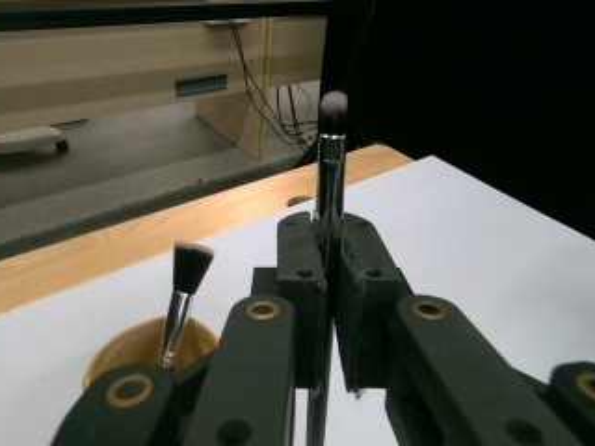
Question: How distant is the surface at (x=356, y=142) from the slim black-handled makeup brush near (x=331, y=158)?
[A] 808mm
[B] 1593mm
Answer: B

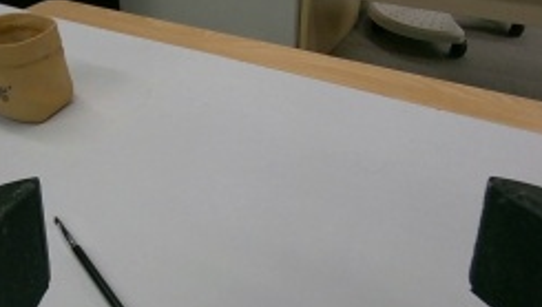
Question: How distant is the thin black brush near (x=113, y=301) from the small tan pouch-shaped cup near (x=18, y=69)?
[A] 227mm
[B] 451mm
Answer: A

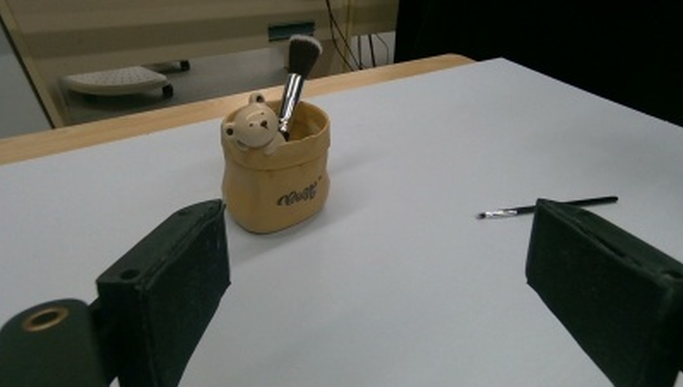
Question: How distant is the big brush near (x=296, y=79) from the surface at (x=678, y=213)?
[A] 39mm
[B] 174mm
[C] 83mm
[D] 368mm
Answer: D

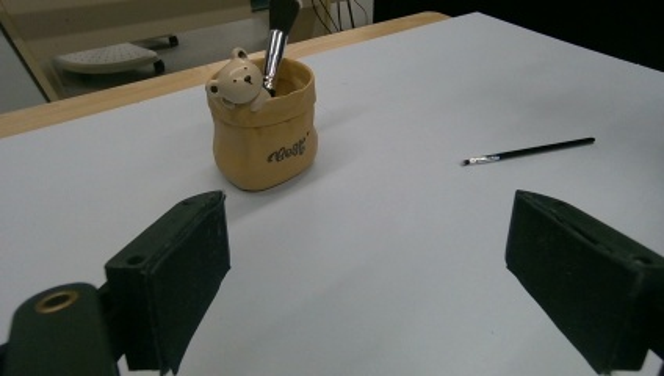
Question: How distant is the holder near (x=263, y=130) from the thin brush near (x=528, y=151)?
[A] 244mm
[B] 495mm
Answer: A

